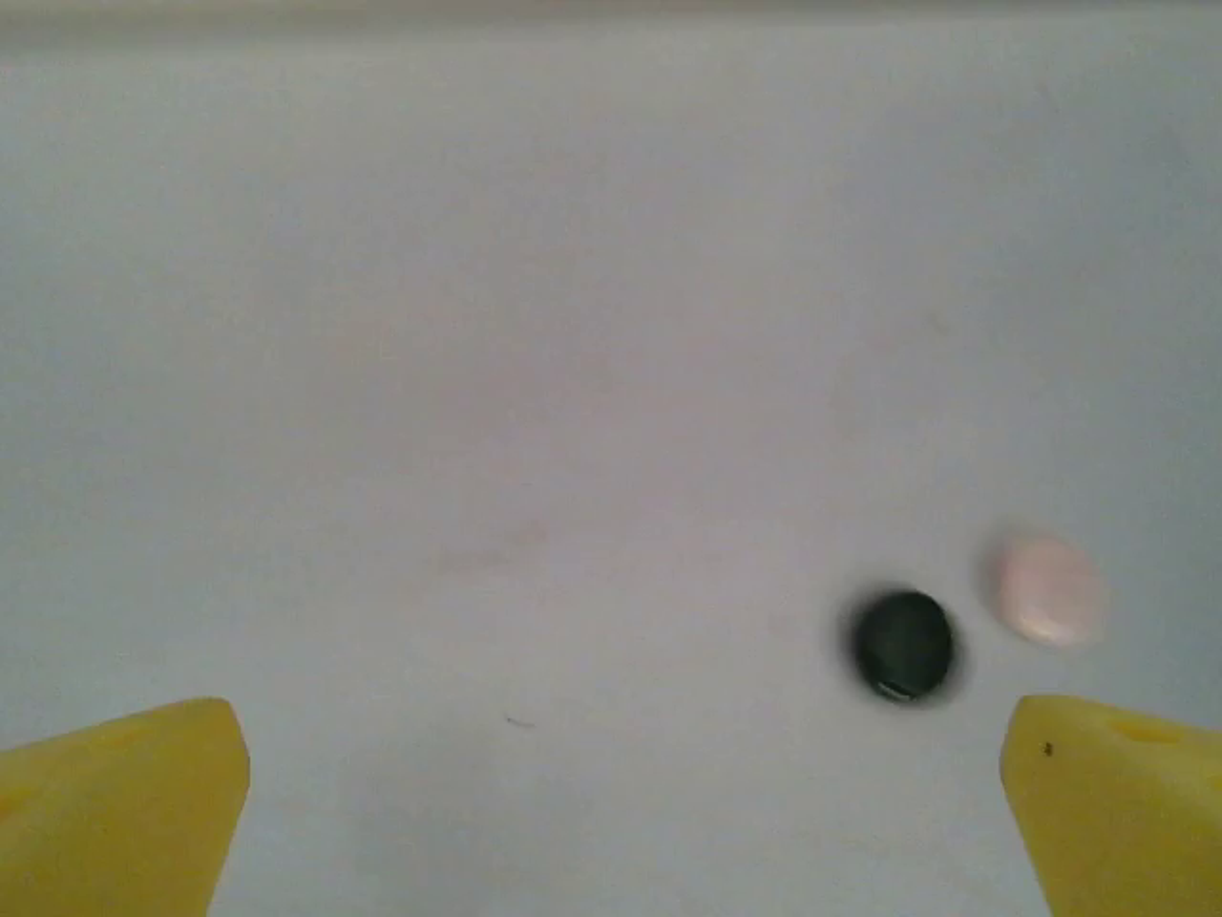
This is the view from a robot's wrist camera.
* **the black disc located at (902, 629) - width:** 0.04 m
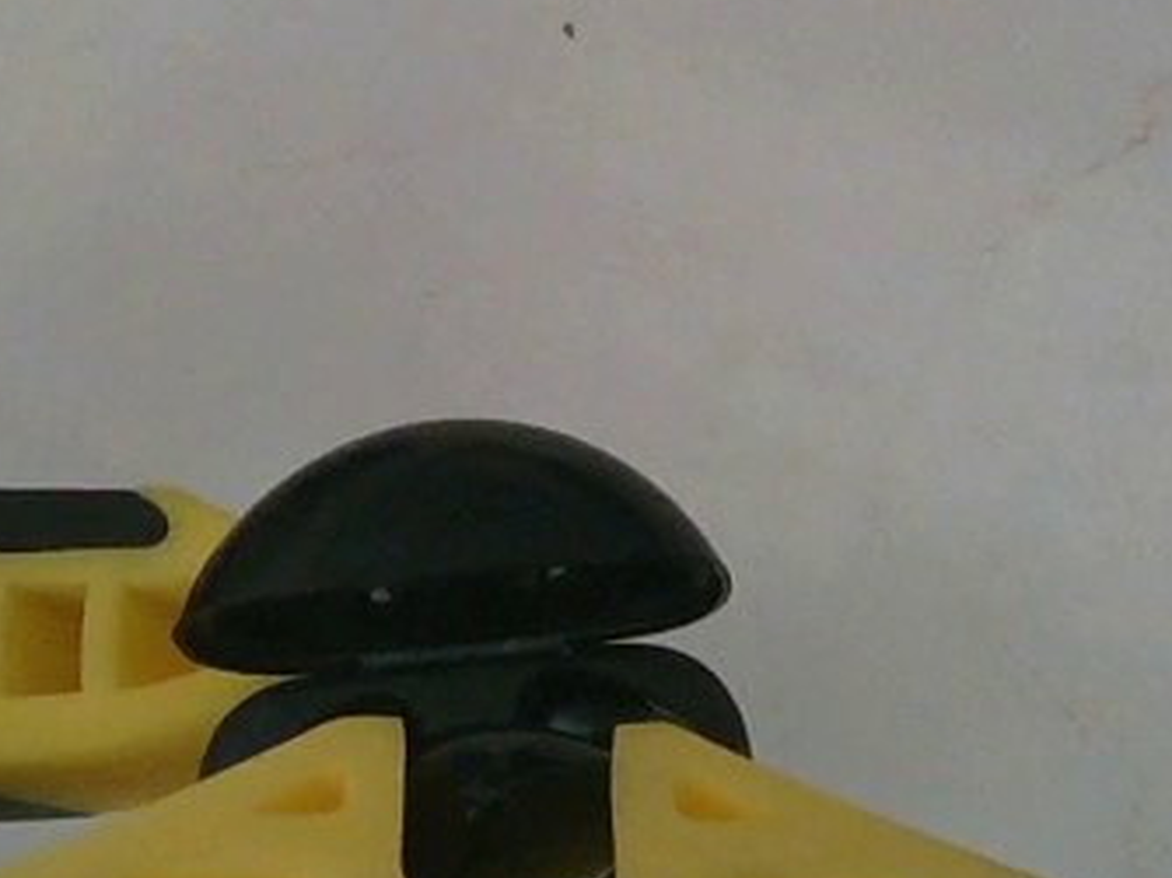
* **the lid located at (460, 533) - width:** 0.02 m
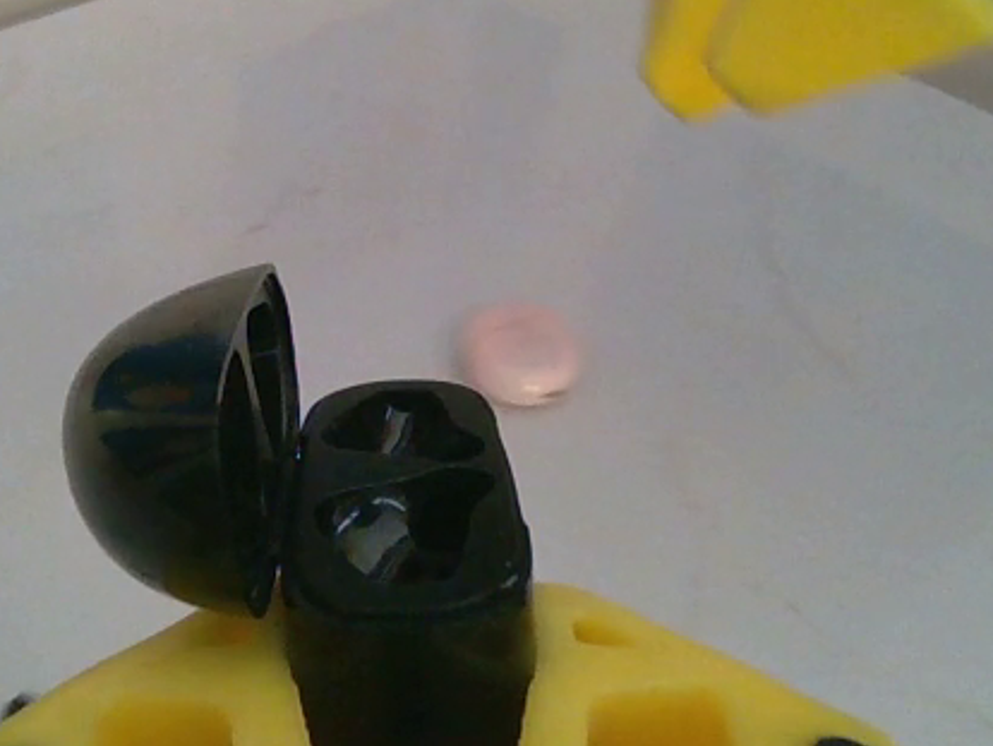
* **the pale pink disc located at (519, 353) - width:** 0.05 m
